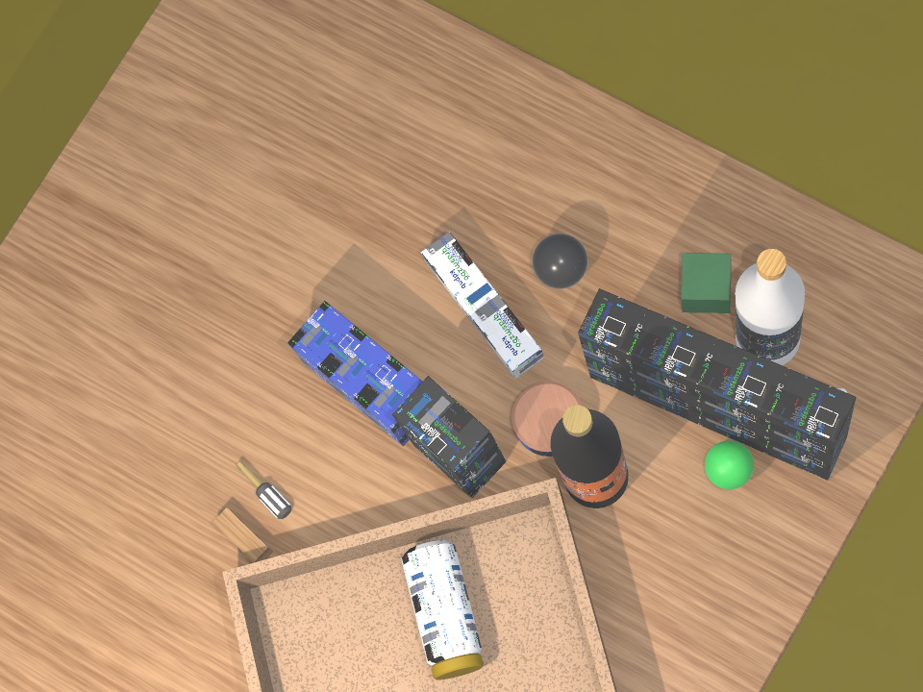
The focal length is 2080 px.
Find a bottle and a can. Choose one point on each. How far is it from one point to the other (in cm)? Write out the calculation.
Bottle: at (769, 308), depth ≈ 225.0 cm
Can: at (541, 414), depth ≈ 243.7 cm
Gap across the image ≈ 26.9 cm
Depth gap = 243.7 - 225.0 = 18.7 cm
Total distance = √(gap across the image² + depth gap²) = √(26.9² + 18.7²) = 32.8 cm
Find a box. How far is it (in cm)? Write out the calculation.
Location: (355, 367)
Opposite edges: (305, 323), (401, 404)
Size in pixels = √((401 - 305)² + (404 - 323)²) = 126 px
True size ≈ 15.3 cm
Depth = focal length · true size / size in pixels = 2080 · 15.3 / 126 = 252.6 cm
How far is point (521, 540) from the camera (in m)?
2.433
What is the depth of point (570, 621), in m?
2.401
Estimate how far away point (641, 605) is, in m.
2.398
